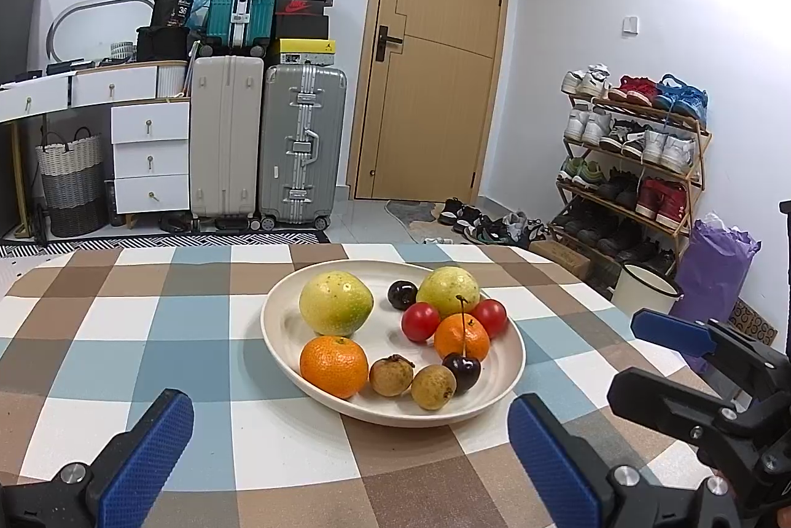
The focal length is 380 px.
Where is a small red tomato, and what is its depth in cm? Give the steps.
Position in the image: (419, 321)
Opposite edges: (405, 336), (434, 307)
Span in pixels = sqrt((434 - 405)^2 + (336 - 307)^2) = 41 px
Real span: about 3.1 cm
Depth = focal length * real span / span in pixels = 380 * 3.1 / 41 = 28.7 cm
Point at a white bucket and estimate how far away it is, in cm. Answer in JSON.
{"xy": [641, 287], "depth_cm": 93.3}
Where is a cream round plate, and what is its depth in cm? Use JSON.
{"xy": [286, 332], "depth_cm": 27.8}
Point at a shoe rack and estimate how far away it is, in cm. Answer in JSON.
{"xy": [634, 112], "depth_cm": 111.7}
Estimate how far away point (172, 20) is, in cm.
113.5
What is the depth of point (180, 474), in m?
0.165
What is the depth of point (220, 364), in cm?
24.7
